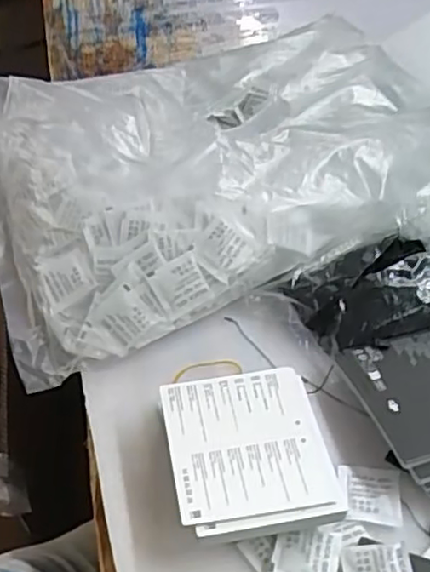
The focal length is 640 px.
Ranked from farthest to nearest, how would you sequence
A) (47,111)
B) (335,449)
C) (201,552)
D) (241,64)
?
(241,64), (47,111), (335,449), (201,552)

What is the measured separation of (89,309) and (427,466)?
0.263 metres

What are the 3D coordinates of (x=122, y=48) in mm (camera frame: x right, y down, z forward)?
(-128, -321, 898)

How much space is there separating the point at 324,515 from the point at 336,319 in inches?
6.65

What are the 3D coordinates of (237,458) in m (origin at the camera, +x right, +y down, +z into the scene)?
(0.014, 0.107, 0.392)

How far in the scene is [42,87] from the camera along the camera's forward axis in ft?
2.097

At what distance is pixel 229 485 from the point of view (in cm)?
38.1

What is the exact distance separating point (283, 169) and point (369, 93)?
17.5 cm

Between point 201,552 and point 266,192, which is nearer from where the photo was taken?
point 201,552

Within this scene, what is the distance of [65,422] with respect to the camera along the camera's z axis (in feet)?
2.240

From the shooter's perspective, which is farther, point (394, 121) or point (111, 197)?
point (394, 121)

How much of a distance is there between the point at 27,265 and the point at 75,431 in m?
0.238

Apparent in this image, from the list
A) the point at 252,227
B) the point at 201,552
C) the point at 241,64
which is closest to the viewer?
the point at 201,552

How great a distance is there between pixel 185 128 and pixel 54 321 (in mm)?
210

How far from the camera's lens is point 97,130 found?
0.573 m

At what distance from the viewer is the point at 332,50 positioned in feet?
2.481

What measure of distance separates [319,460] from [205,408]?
0.261ft

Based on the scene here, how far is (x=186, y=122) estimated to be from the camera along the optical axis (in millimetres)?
587

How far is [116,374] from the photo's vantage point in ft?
1.605

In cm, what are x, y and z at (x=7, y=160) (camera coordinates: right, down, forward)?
(-19.2, -11.5, 59.2)

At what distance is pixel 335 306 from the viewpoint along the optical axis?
49.9cm

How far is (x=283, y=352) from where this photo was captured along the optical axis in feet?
1.653

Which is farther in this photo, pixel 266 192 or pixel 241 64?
pixel 241 64
